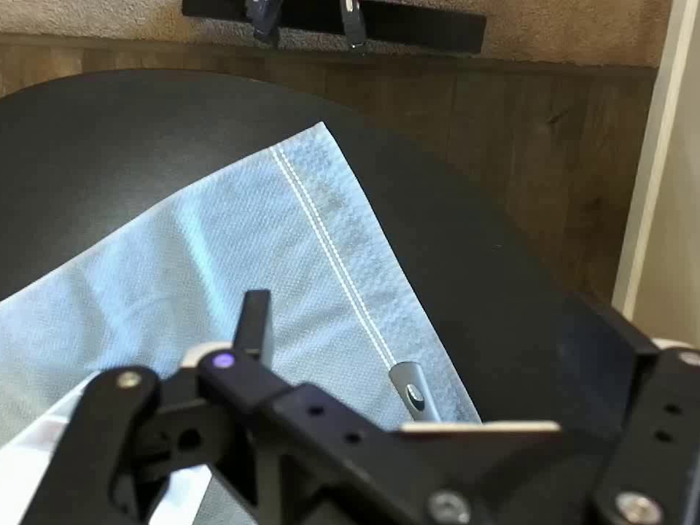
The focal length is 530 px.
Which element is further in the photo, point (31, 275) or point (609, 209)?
point (609, 209)

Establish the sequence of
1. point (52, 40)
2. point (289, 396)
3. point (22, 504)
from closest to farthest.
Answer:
1. point (289, 396)
2. point (22, 504)
3. point (52, 40)

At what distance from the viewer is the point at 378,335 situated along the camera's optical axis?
0.583 metres

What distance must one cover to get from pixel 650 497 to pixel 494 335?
1.785 ft

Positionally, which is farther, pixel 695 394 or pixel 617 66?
pixel 617 66

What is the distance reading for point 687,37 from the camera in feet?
4.499

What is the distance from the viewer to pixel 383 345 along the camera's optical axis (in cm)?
58.4

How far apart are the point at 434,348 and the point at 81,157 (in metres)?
0.446

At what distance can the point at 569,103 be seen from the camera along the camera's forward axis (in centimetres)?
143.6

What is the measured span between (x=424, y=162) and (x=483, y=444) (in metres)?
0.495

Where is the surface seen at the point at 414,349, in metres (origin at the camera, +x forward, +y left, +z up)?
(0.584, -0.069, -0.094)

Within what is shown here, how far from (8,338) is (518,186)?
1.242m

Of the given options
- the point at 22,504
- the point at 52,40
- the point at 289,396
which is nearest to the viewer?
the point at 289,396

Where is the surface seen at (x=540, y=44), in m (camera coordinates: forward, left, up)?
(1.416, -0.490, 0.563)

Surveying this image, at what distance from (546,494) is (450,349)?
1.737ft

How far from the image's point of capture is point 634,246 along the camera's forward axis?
155.7 cm

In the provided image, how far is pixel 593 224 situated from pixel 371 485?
1.584 m

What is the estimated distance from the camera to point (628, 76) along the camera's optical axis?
4.723 feet

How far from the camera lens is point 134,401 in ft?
0.323

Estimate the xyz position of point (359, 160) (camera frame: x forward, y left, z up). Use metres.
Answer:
(0.570, -0.010, 0.109)

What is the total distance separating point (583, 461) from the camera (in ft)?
0.301

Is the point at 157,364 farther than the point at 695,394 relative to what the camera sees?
Yes

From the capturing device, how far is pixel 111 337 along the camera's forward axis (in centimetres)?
60.2
